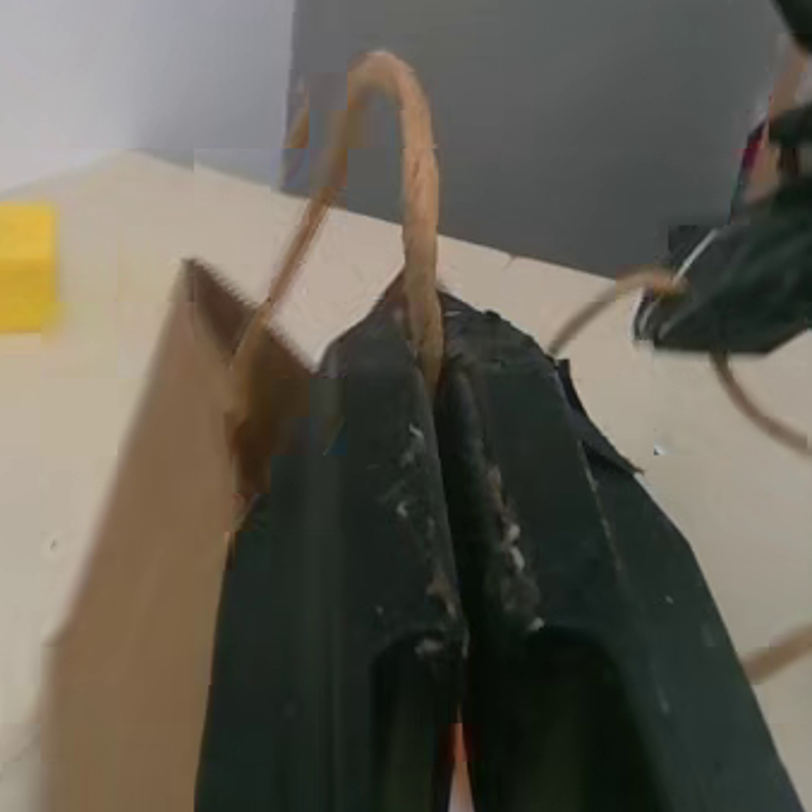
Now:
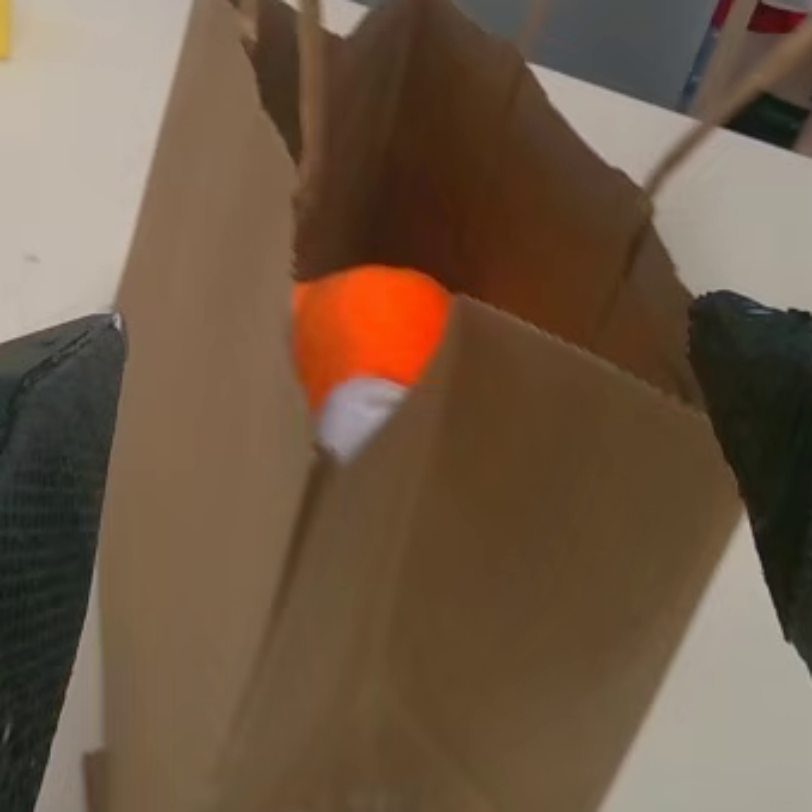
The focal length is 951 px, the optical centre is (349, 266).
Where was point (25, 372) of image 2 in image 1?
on the gripper
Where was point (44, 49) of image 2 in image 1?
[90, 314]
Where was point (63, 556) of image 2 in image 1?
on the gripper
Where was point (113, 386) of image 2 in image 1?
on the gripper
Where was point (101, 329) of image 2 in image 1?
on the gripper
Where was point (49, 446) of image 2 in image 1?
on the gripper
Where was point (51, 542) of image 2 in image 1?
on the gripper
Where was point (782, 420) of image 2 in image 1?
on the gripper
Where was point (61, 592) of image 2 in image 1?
on the gripper
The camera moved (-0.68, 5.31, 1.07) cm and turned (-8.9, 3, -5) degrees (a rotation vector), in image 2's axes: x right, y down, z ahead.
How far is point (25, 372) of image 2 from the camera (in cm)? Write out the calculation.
In image 1: it moves with the camera, so can't triangulate
Depth ≈ 7.7 cm
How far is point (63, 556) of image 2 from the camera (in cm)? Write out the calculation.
In image 1: it moves with the camera, so can't triangulate
Depth ≈ 7.8 cm
